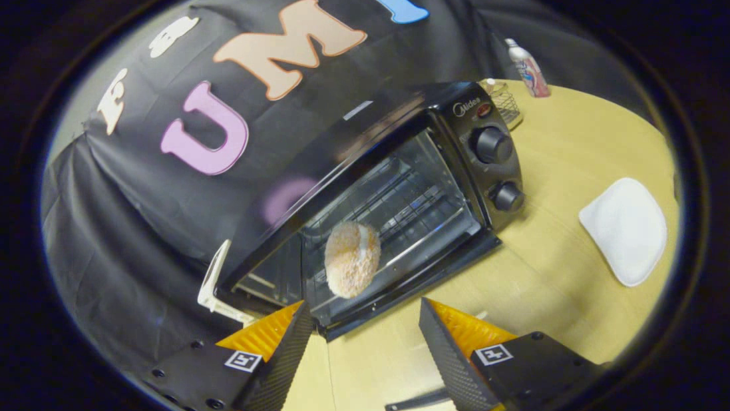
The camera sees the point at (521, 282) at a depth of 18.0cm.
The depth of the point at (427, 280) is 23.3cm.
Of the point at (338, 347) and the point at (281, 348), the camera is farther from the point at (338, 347).
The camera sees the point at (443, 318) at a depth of 10.6cm.
